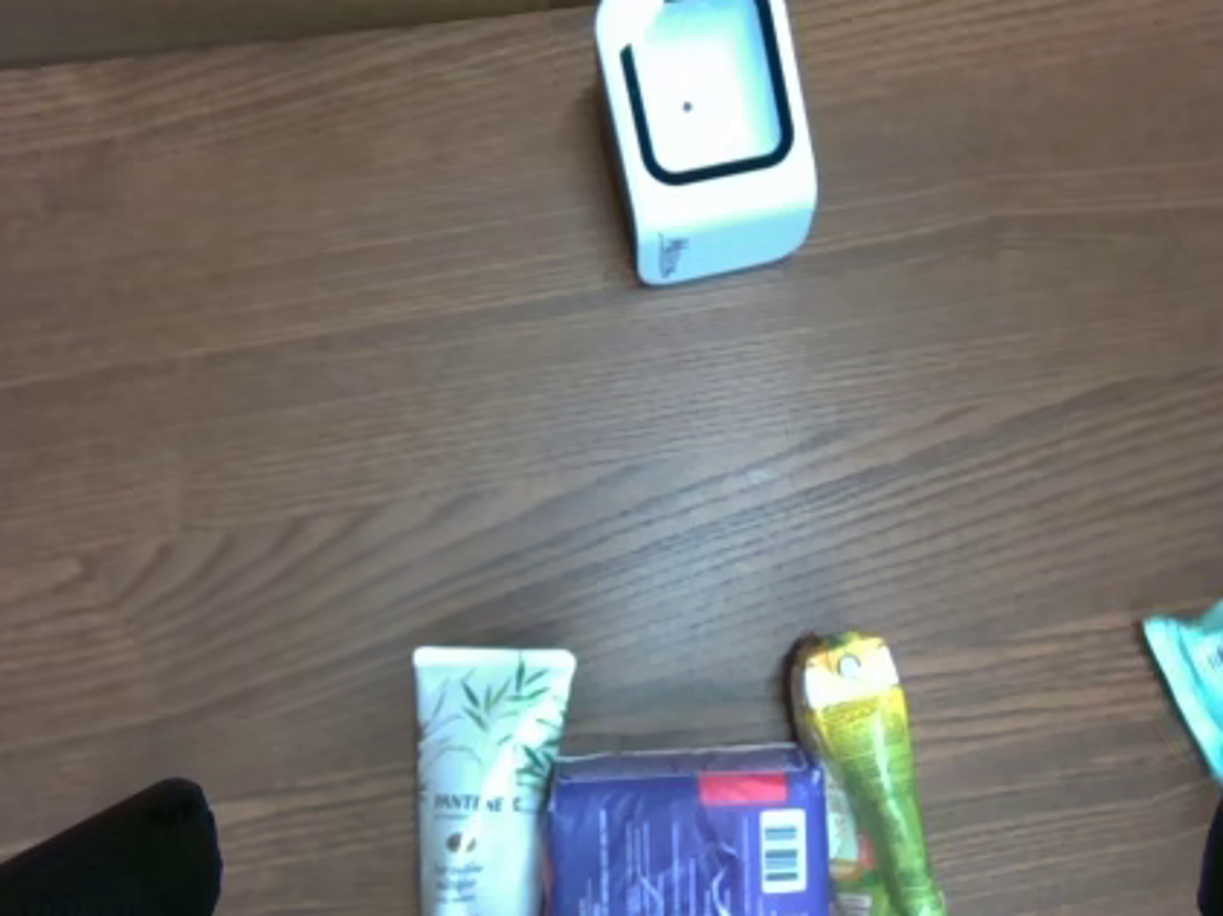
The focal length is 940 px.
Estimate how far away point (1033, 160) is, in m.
0.524
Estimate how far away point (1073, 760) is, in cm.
47.0
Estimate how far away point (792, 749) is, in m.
0.423
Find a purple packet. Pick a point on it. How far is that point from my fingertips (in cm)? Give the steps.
Where the fingertips would meet: pixel (684, 831), depth ≈ 9.5 cm
Purple packet: pixel (685, 830), depth ≈ 39.2 cm
Forward = object depth - fingertip depth = 39.2 - 9.5 = 29.7 cm
Right of the fingertips ≈ -0.3 cm
Down from the fingertips ≈ 10.5 cm
Distance = √(forward² + right² + down²) = √(29.7² + (-0.3)² + 10.5²) = 31.5 cm
